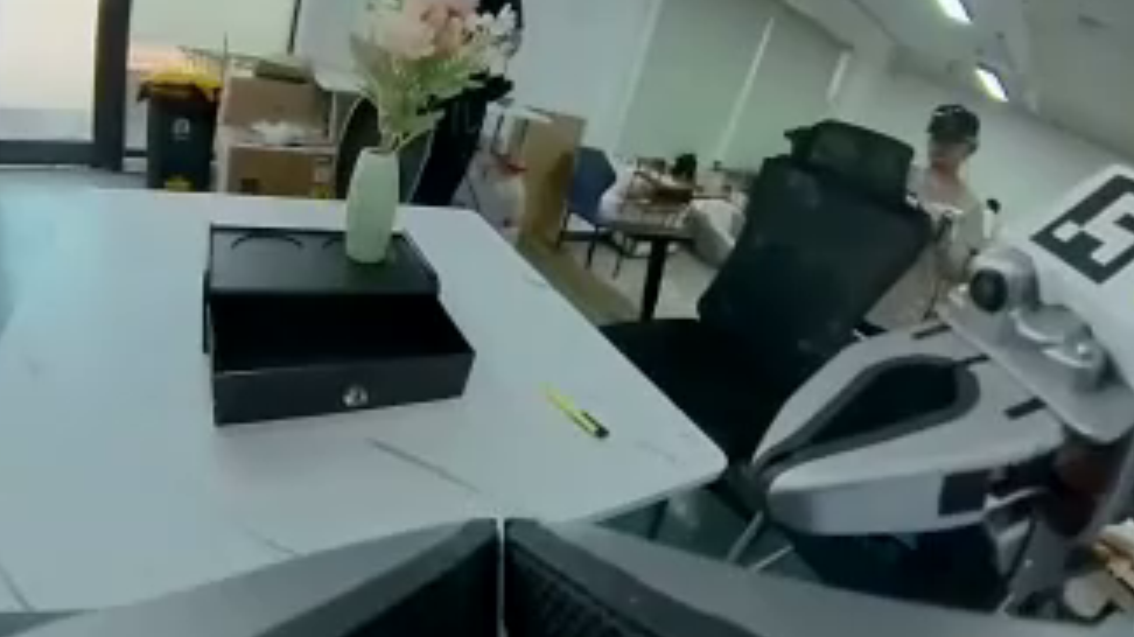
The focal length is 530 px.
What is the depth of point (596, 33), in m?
3.42
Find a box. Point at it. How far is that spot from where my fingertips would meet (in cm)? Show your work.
Where the fingertips would meet: at (540, 509), depth ≈ 11.0 cm
Box: at (334, 330), depth ≈ 53.4 cm
Ahead = object depth - fingertip depth = 53.4 - 11.0 = 42.4 cm
Right of the fingertips ≈ -18.5 cm
Down from the fingertips ≈ 1.4 cm
Straight-line distance = √(ahead² + right² + down²) = √(42.4² + (-18.5)² + 1.4²) = 46.3 cm
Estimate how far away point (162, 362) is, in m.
0.45
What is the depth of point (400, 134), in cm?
53.9
